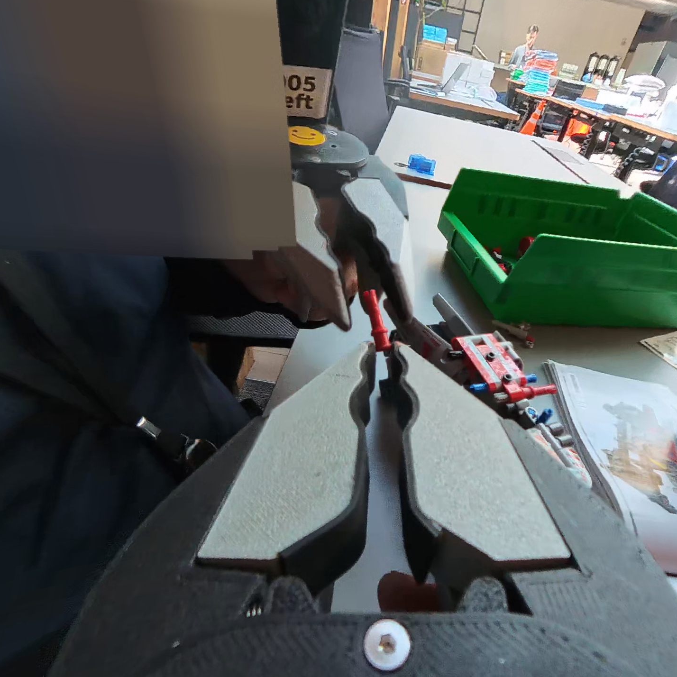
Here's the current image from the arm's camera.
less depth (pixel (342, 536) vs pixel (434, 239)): pixel (342, 536)
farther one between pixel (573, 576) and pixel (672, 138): pixel (672, 138)
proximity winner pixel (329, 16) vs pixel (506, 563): pixel (506, 563)
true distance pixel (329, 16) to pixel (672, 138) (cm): 343.6
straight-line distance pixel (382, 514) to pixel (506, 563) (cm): 17.1
